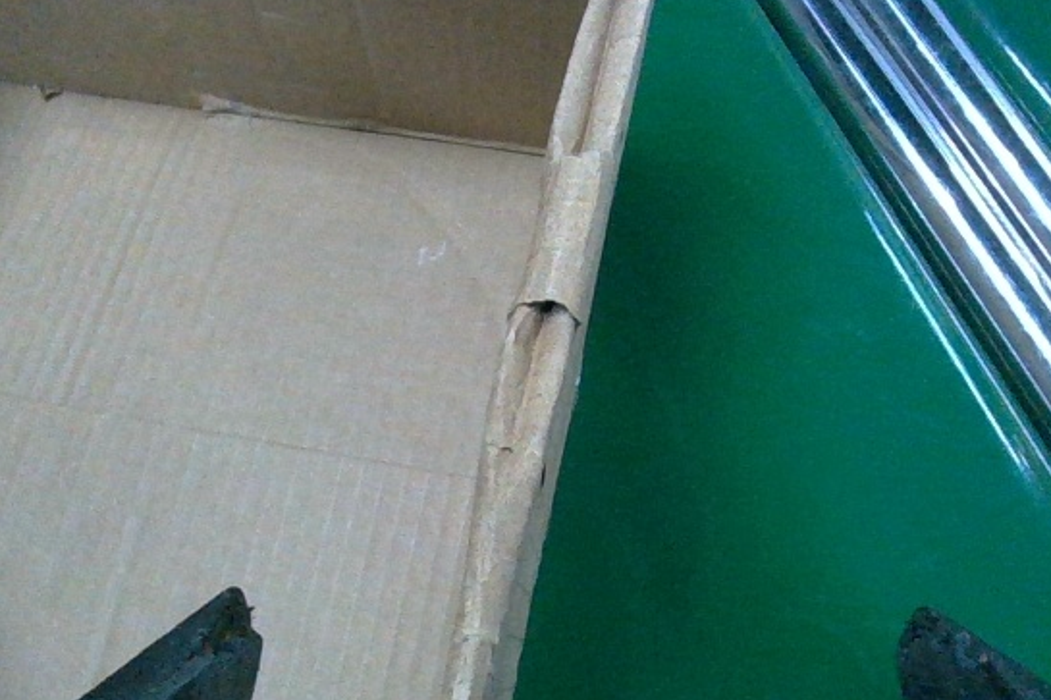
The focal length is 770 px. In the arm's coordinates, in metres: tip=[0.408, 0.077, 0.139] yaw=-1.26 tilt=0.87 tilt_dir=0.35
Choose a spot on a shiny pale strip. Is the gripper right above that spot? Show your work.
Shiny pale strip: pixel (955, 137)
Going straight down, the gripper lands at: (553, 683)
Error right in the image ≈ 0.186 m
Error up in the image ≈ 0.242 m
Image right, in the arm's axes = (cos(yaw), sin(yaw)) = (cos(-1.26), sin(-1.26)) = (0.306, -0.952)
Image up, in the arm's axes = (-sin(yaw), cos(yaw)) = (0.952, 0.306)
Move = error right × image right + error up × image up = 0.186 × (0.306, -0.952) + 0.242 × (0.952, 0.306) = (0.287, -0.103) m
Goal = tip + move = (0.408, 0.077) + (0.287, -0.103) = (0.695, -0.026) m
Distance to move = √(0.287² + (-0.103)²) = 0.305 m
Lined up (within 0.02 m)? 0.305 ≥ 0.02, so no
